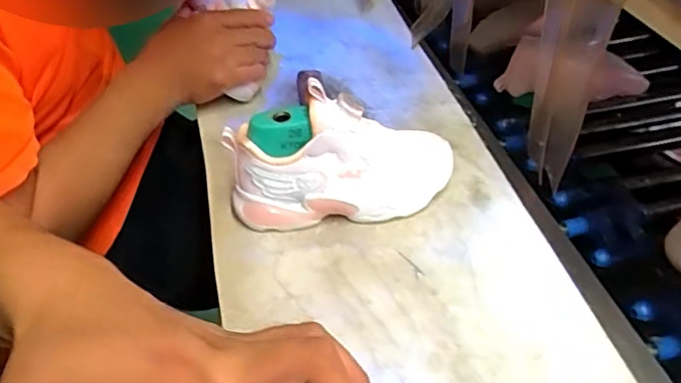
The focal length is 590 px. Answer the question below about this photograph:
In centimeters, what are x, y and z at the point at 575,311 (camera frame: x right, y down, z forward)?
(17.4, 8.9, 43.7)

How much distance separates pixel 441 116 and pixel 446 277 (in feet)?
0.751

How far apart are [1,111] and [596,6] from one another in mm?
591

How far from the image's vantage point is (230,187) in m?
0.555

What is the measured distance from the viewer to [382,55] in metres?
0.744

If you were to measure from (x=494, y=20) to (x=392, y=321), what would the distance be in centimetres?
55.4

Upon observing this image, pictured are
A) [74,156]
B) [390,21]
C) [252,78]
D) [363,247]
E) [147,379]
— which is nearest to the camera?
[147,379]

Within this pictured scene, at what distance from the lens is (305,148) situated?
0.478m

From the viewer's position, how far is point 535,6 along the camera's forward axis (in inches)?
33.44

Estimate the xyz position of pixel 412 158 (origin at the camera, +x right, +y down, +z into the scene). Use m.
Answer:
(0.063, -0.029, 0.519)

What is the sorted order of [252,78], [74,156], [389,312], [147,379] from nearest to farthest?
[147,379] → [389,312] → [74,156] → [252,78]

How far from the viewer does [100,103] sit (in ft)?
1.924

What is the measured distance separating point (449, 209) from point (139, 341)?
0.340 metres

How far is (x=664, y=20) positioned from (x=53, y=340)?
38.3cm

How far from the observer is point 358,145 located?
0.487 metres

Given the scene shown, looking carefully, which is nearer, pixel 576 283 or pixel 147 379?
pixel 147 379

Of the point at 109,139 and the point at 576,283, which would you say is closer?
the point at 576,283

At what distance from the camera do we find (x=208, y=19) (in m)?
0.623

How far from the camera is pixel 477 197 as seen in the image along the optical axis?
21.32 inches

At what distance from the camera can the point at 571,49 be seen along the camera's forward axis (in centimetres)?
68.7

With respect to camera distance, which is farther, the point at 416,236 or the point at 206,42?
the point at 206,42

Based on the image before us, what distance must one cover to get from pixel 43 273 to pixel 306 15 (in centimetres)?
64.1

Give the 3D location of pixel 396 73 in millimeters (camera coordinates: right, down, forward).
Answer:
(67, -142, 710)
